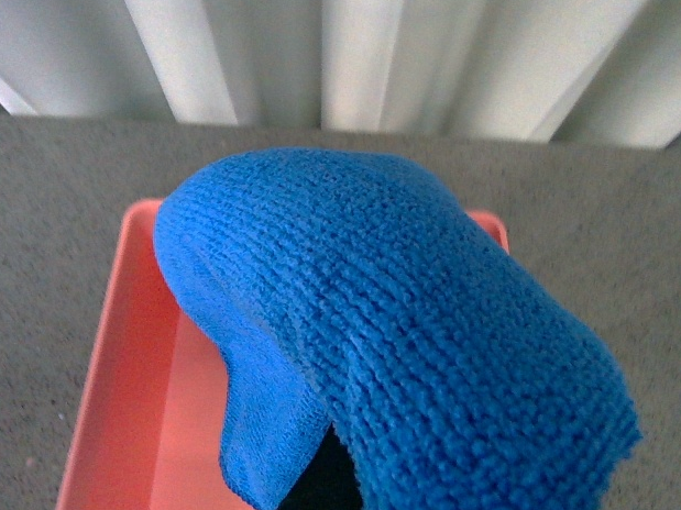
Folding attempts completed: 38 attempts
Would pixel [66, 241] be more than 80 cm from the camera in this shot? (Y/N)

N

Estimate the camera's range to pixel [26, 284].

36.8 cm or so.

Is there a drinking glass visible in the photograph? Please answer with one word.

No

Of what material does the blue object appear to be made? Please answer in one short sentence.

It appears to be made of a soft, fuzzy fabric.

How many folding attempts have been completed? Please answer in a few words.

38 attempts

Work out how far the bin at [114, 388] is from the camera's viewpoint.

The camera is 25.2 cm from the bin at [114, 388].

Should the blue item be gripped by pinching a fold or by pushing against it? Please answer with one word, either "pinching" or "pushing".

Pinching

